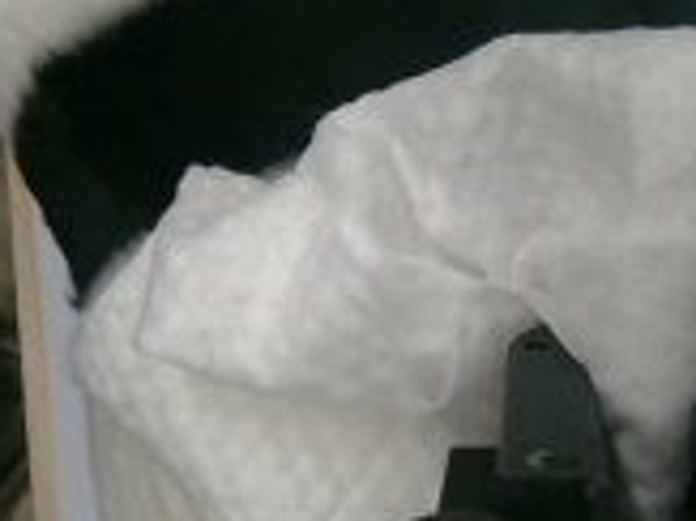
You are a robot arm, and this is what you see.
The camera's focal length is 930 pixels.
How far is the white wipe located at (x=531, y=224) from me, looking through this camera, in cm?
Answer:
9.7 centimetres.
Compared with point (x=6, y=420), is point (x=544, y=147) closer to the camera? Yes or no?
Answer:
Yes.
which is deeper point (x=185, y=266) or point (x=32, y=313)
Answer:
Point (x=32, y=313).
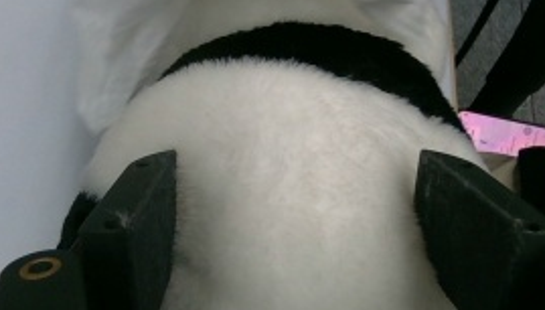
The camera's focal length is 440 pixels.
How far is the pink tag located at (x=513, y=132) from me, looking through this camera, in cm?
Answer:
48.0 centimetres.
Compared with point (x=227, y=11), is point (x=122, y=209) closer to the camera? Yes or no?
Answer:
Yes.
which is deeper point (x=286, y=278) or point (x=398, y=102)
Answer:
Point (x=398, y=102).
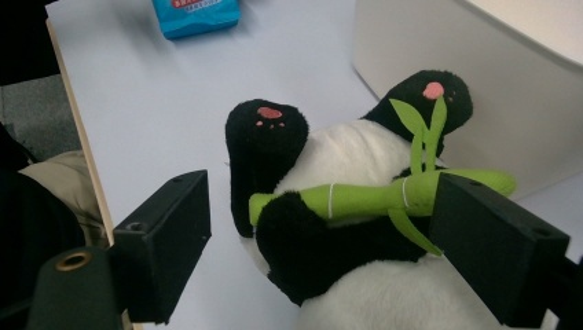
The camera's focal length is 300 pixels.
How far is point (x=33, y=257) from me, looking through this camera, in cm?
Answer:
32.4 centimetres.
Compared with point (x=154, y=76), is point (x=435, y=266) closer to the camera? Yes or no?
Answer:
Yes.
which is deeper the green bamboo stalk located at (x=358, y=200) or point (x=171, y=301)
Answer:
The green bamboo stalk located at (x=358, y=200).
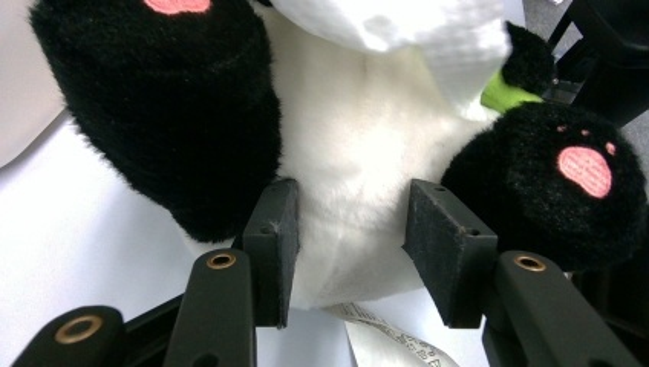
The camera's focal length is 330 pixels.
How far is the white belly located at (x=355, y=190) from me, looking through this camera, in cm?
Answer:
10.1 centimetres.
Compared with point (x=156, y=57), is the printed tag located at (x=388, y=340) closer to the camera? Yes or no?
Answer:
No.
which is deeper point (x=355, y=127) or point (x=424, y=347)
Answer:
Point (x=424, y=347).
